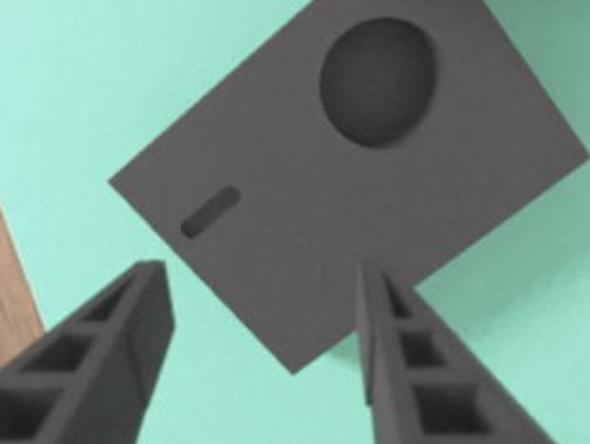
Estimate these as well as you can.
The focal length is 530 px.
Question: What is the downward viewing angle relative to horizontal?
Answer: 72°

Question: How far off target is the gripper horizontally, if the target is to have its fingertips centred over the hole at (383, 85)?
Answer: 51 mm

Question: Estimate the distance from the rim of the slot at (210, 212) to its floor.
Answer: 5 mm

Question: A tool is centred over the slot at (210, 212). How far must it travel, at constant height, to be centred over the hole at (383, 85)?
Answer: 93 mm

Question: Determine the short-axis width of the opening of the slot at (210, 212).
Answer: 9 mm

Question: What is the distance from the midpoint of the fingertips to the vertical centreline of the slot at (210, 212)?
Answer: 42 mm

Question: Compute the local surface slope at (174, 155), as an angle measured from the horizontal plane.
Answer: 0°

